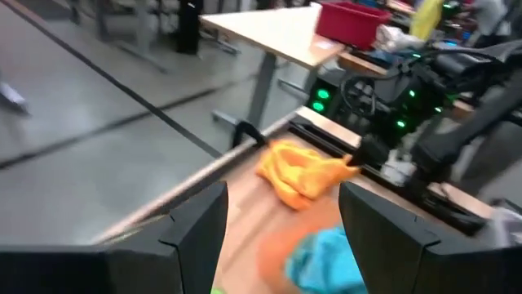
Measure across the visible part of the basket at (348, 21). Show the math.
True size ≈ 40.1 cm
Edge pixels: (320, 15), (375, 31)
Size in pixels = sqrt((375 - 320)^2 + (31 - 15)^2) = 57 px
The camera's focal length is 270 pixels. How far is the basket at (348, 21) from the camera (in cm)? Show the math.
Distance = focal length * true size / size in pixels = 270 * 40.1 / 57 = 189.9 cm
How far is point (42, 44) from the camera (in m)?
2.547
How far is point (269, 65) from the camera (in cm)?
176.9
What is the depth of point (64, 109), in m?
1.912
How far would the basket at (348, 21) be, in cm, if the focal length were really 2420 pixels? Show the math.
Distance = focal length * true size / size in pixels = 2420 * 40.1 / 57 = 1702.5 cm
